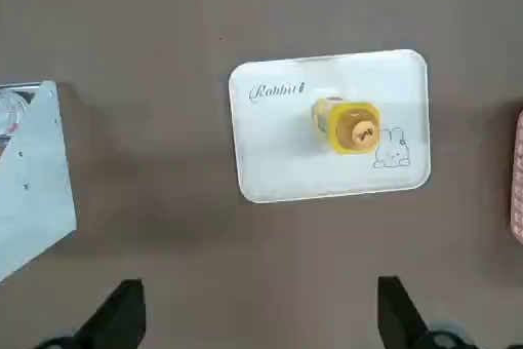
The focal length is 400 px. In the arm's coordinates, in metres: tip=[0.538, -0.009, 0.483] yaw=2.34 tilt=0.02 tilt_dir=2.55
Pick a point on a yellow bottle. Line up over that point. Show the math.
Yellow bottle: pixel (348, 124)
Where the gripper would land: (276, 142)
Gap right in the image ~ 0.081 m
Gap up in the image ~ 0.040 m
Image right, in the arm's axes = (cos(yaw), sin(yaw)) = (cos(2.34), sin(2.34)) = (-0.696, 0.718)
Image up, in the arm's axes = (-sin(yaw), cos(yaw)) = (-0.718, -0.696)
Move = gap right * image right + gap up * image up = 0.081 * (-0.696, 0.718) + 0.040 * (-0.718, -0.696) = (-0.085, 0.030) m
New position = tip + move = (0.538, -0.009) + (-0.085, 0.030) = (0.453, 0.021) m
Distance to move = sqrt((-0.085)**2 + 0.030**2) = 0.090 m
Lined up to begin with (within 0.02 m)? 0.090 >= 0.02, so no
